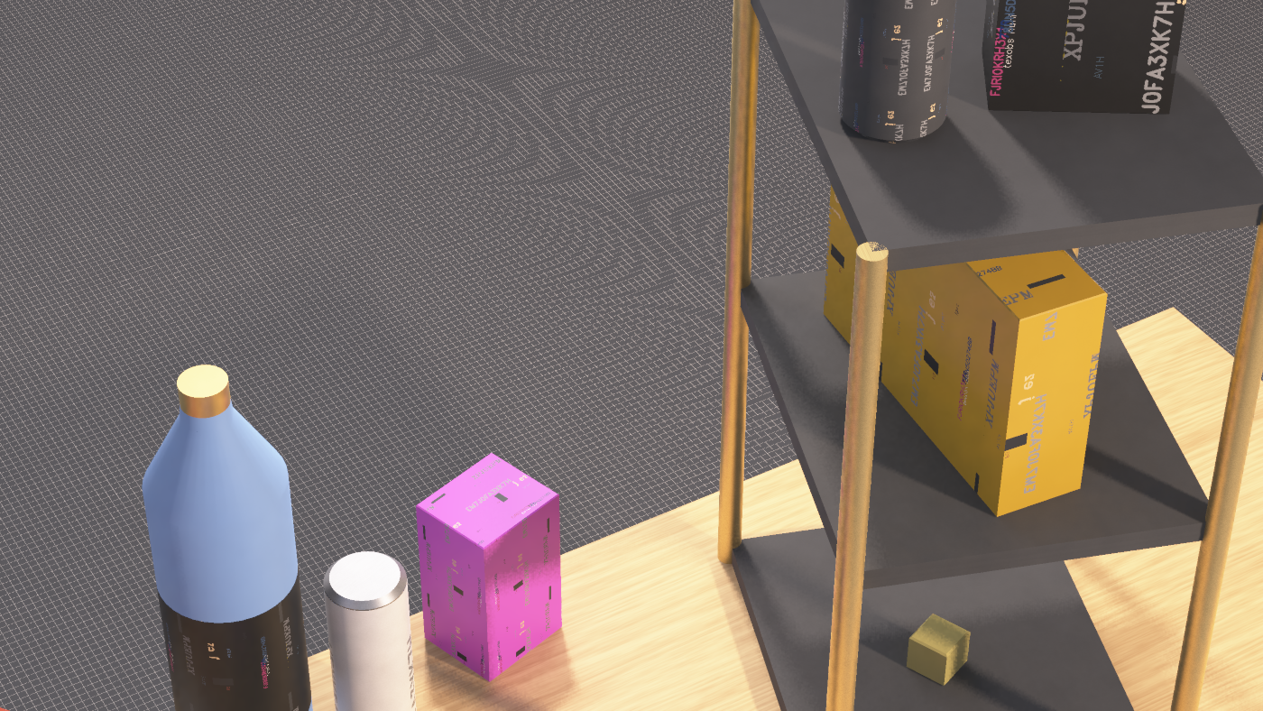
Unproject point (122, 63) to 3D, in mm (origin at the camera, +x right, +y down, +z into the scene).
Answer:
(-748, -429, 4036)

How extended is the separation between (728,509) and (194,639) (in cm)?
40.7

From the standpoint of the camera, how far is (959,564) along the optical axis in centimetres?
159.5

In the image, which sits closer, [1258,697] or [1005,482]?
[1005,482]

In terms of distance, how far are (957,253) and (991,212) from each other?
33 millimetres

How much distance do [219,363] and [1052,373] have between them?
2083 mm

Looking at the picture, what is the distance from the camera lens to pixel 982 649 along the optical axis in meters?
1.858

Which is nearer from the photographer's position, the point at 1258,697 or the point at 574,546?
the point at 1258,697

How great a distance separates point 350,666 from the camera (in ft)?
5.770

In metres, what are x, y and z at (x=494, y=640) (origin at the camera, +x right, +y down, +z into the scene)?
(-0.091, 0.190, 1.835)

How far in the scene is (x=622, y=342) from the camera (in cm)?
353.4

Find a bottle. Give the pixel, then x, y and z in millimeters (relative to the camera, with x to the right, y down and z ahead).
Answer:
(225, 558), at (-243, 121, 1646)

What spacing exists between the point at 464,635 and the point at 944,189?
21.30 inches

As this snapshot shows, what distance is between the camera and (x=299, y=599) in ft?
5.661

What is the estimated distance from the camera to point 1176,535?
161.7 centimetres

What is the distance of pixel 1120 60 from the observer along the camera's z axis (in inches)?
59.46

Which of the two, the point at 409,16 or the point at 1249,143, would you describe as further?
the point at 409,16

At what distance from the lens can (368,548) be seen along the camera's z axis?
10.618 ft
